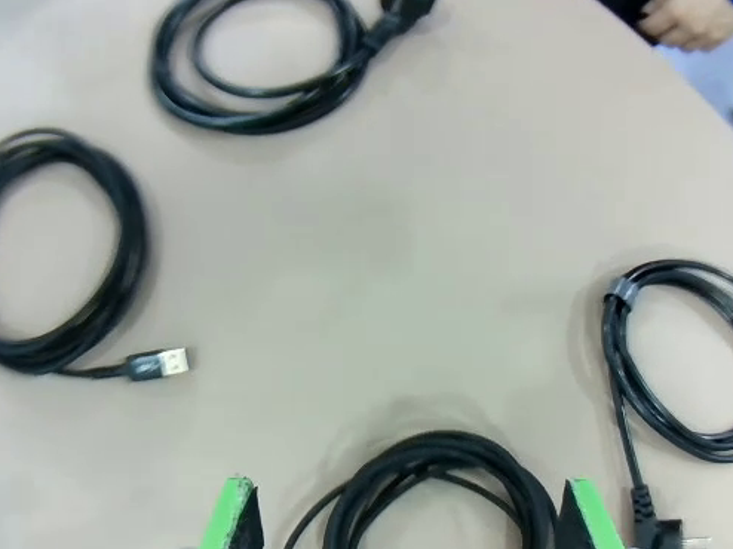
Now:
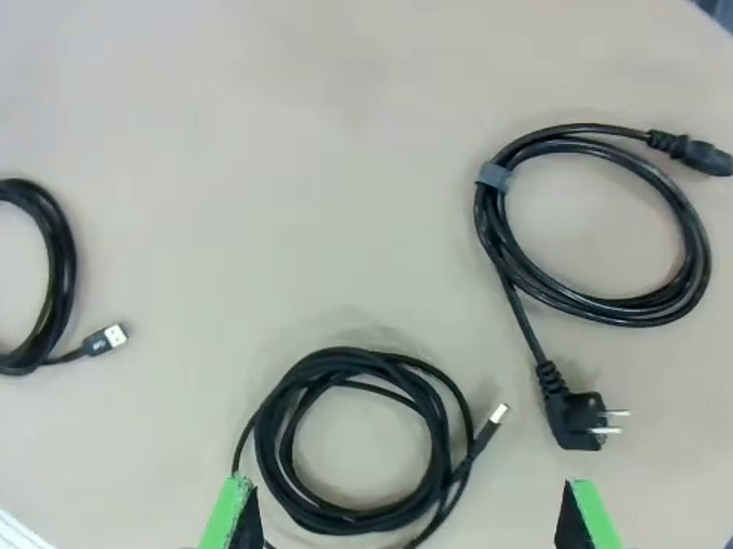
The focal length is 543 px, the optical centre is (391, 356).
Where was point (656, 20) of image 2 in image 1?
out of view
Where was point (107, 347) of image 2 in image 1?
[156, 374]
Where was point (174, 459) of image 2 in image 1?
[200, 532]
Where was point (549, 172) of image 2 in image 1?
[659, 303]
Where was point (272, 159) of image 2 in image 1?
[410, 220]
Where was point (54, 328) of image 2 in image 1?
[93, 329]
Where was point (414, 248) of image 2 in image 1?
[536, 347]
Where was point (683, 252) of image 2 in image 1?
out of view
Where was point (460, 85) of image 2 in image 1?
[596, 203]
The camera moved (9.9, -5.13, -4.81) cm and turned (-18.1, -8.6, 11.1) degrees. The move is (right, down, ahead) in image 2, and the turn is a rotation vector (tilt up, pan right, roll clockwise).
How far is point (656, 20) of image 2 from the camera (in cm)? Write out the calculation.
In image 1: out of view, so can't triangulate
Depth by eye ≈ 27.8 cm
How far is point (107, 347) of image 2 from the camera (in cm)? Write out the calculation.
In image 1: (156, 374)
Lens distortion: too large to triangulate
Depth by eye ≈ 32.0 cm
